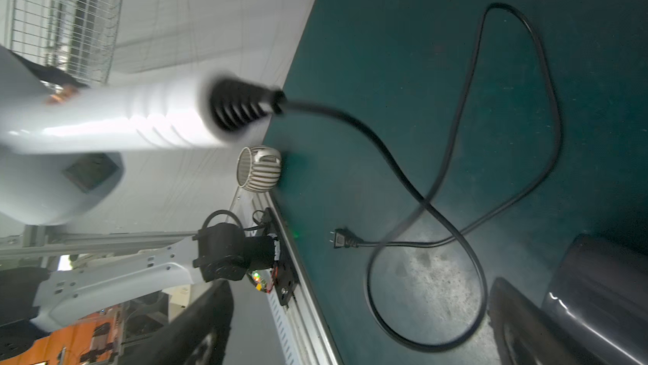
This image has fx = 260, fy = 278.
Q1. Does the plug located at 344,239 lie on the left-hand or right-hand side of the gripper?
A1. Left

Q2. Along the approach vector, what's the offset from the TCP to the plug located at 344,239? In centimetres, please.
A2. 24 centimetres

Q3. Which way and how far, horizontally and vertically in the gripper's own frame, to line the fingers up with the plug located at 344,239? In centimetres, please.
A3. Left: 2 centimetres; down: 22 centimetres

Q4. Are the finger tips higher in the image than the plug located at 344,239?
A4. No

